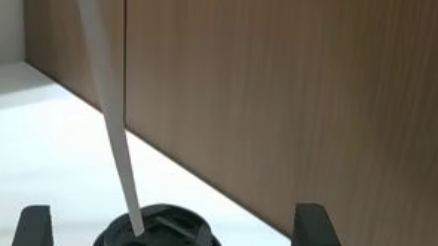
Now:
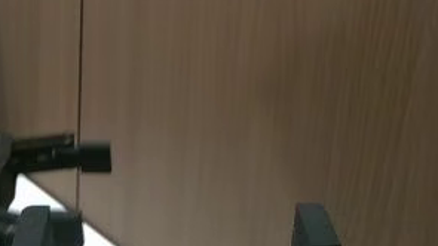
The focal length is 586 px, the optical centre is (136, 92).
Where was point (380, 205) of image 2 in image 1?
[437, 89]
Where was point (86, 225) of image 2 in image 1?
[131, 135]
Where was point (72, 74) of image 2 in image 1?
out of view
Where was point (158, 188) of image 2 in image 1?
[205, 93]
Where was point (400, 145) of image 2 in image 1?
out of view
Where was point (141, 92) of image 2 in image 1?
out of view
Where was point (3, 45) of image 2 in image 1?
out of view
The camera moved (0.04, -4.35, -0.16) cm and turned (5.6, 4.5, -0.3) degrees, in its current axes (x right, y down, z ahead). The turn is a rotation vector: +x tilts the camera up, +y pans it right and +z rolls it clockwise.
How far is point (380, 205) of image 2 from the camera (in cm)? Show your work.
Match in image 1: (437, 89)
Lens distortion: small
Corrected for the turn = (437, 89) rotated by (-5.6, -4.5, 0.3) degrees = (382, 147)
Disparity in y = 147 - 205 = -58 px
Pixels from centre = 147 - 92 = 55 px
Depth = (focal length * move down - pixels from centre * move ahead) / disparity = (586 * (-4.35) - 55 * (-0.16)) / (-58) = (-2549.1 - (-8.8)) / (-58) = -2540.3 / (-58) = 43.8 cm
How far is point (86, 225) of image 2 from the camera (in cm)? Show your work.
Match in image 1: (131, 135)
Lens distortion: small
Corrected for the turn = (131, 135) rotated by (-5.6, -4.5, 0.3) degrees = (84, 193)
Disparity in y = 193 - 225 = -32 px
Pixels from centre = 193 - 92 = 101 px
Depth = (focal length * move down - pixels from centre * move ahead) / disparity = (586 * (-4.35) - 101 * (-0.16)) / (-32) = (-2549.1 - (-16.16)) / (-32) = -2532.94 / (-32) = 79.2 cm
